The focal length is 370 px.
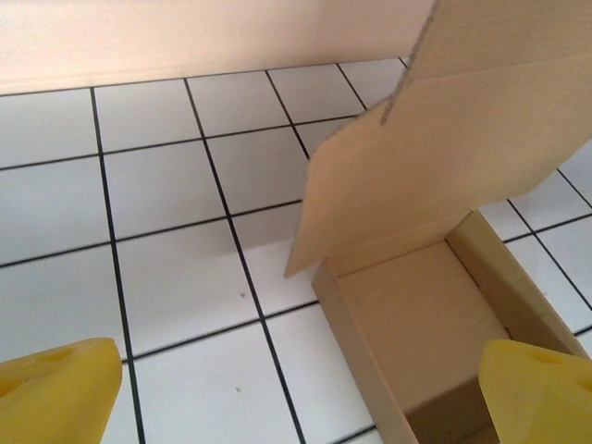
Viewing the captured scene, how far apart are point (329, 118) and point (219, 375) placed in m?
0.300

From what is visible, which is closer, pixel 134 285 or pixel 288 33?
pixel 134 285

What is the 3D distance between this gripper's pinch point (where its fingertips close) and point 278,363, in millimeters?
196

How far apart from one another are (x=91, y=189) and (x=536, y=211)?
457 millimetres

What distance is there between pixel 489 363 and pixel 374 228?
0.579ft

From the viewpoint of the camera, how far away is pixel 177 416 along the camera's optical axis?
24.7 cm

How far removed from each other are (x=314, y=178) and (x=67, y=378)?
5.03 inches

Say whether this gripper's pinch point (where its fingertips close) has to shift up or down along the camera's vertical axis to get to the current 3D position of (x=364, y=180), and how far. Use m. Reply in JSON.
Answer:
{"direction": "up", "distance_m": 0.057}

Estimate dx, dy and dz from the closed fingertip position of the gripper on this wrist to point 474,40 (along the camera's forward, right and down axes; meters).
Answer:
(0.044, 0.067, -0.104)

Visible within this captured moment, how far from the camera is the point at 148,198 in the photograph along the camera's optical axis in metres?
0.334

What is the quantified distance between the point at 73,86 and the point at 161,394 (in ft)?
1.089

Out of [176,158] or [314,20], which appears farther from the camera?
[314,20]

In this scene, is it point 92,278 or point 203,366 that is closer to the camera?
point 203,366

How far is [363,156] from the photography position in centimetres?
17.7

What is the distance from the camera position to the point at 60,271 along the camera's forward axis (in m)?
0.287

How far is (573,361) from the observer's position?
2.98 inches

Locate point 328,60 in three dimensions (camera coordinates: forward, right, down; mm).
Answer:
(478, 45, -215)

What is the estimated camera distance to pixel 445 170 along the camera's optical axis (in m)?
0.225

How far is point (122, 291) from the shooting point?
0.286 m

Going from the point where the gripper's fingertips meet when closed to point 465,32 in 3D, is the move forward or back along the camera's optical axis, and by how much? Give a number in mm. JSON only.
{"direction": "forward", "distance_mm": 39}

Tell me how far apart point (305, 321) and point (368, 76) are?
34.4 centimetres

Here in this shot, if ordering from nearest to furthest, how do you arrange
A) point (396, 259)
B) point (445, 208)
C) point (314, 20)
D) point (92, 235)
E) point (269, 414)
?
point (269, 414)
point (445, 208)
point (92, 235)
point (396, 259)
point (314, 20)

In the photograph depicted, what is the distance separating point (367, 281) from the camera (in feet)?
1.061

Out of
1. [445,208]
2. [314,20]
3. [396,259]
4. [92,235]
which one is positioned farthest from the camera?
[314,20]

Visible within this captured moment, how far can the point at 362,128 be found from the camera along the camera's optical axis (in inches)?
6.22

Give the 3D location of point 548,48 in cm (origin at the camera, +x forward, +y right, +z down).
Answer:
(15.9, 11.1, -7.7)

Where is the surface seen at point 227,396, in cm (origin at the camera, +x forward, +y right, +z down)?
(25.8, -4.8, 12.2)
